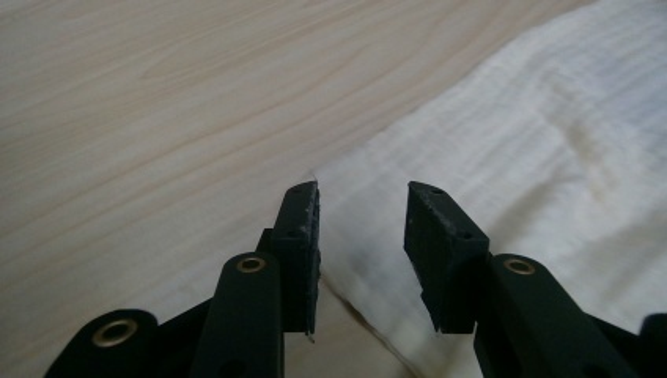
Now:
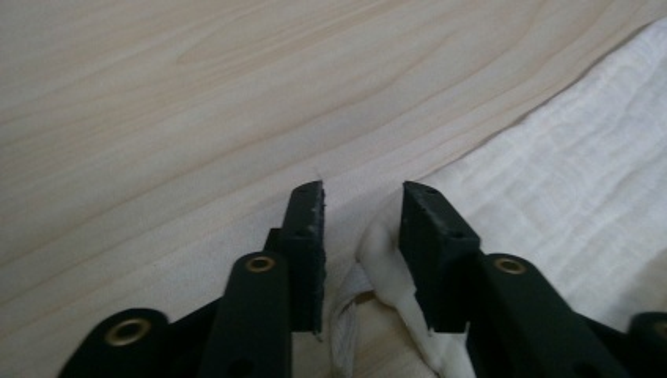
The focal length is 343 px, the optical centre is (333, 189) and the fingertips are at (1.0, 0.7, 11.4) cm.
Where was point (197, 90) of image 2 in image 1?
[159, 98]
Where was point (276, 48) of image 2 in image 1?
[223, 63]
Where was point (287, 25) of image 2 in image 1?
[232, 46]
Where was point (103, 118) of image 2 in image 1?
[80, 123]
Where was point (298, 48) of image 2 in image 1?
[241, 63]
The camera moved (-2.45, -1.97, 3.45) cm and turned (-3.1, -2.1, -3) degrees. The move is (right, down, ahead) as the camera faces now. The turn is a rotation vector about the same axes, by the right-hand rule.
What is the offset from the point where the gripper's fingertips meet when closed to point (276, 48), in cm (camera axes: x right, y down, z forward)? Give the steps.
Match in image 1: (223, 63)
Lens distortion: small
Corrected for the turn = (223, 63) rotated by (3.1, 2.1, 3) degrees = (242, 38)
Disparity in x = 242 − 276 = -34 px
Pixels from centre = 242 − 333 = -91 px
Depth = (focal length × move right − pixels from centre × move ahead) ÷ disparity = (343 × (-2.45) − (-91) × 3.45) ÷ (-34) = (-840.35 − (-313.95)) ÷ (-34) = -526.4 ÷ (-34) = 15.5 cm
Right of the camera = (x − centre x) × depth ÷ focal length = (276 − 333) × 15.5 ÷ 343 = -2.6 cm
Down from the camera = (y − centre y) × depth ÷ focal length = (48 − 189) × 15.5 ÷ 343 = -6.4 cm
From the fingertips = (right, down, depth) − fingertips = (-2.6, -6.4, 15.5) − (1.0, 0.7, 11.4) = (-3.6, -7.1, 4.1) cm
Would the fingertips close on that exact spot? no
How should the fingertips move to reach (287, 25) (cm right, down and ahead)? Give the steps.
Match in image 1: (232, 46)
Lens distortion: small
Corrected for the turn = (232, 46) rotated by (3.1, 2.1, 3) degrees = (251, 20)
Disparity in x = 251 − 287 = -36 px
Pixels from centre = 251 − 333 = -82 px
Depth = (focal length × move right − pixels from centre × move ahead) ÷ disparity = (343 × (-2.45) − (-82) × 3.45) ÷ (-36) = (-840.35 − (-282.9)) ÷ (-36) = -557.45 ÷ (-36) = 15.5 cm
Right of the camera = (x − centre x) × depth ÷ focal length = (287 − 333) × 15.5 ÷ 343 = -2.1 cm
Down from the camera = (y − centre y) × depth ÷ focal length = (25 − 189) × 15.5 ÷ 343 = -7.4 cm
From the fingertips = (right, down, depth) − fingertips = (-2.1, -7.4, 15.5) − (1.0, 0.7, 11.4) = (-3.1, -8.1, 4.1) cm
Would the fingertips close on that exact spot? no
